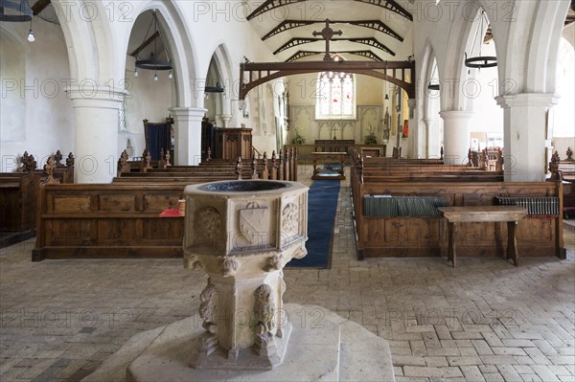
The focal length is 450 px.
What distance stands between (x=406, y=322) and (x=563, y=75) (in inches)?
548

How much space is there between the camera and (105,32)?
6.52 meters

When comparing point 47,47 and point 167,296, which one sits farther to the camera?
point 47,47

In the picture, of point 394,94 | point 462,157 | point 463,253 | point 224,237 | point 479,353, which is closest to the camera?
point 224,237

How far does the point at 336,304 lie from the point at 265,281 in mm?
1488

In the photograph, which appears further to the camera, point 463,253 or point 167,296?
point 463,253

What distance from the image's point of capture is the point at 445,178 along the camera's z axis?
627 centimetres

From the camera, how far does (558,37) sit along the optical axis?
5914mm

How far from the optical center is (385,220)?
17.7ft

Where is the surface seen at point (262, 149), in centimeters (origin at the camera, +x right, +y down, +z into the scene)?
(-107, -174, 1898)

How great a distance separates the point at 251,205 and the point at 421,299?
2337 millimetres

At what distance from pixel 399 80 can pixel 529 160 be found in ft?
27.4

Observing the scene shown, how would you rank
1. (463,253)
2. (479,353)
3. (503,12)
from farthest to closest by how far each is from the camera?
(503,12), (463,253), (479,353)

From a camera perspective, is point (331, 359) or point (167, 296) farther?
point (167, 296)

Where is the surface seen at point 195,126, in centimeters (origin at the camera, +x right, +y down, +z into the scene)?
(-214, -149, 1042)

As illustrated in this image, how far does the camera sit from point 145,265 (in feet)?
16.7

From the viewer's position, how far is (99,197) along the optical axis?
5.43 meters

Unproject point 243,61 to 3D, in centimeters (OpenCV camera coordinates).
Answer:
(-149, -441, 1535)

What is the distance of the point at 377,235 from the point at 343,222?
7.63 feet

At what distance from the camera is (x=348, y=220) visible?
26.1 ft

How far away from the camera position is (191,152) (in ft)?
34.2

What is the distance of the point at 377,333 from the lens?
3.24 meters

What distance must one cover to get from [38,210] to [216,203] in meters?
4.01
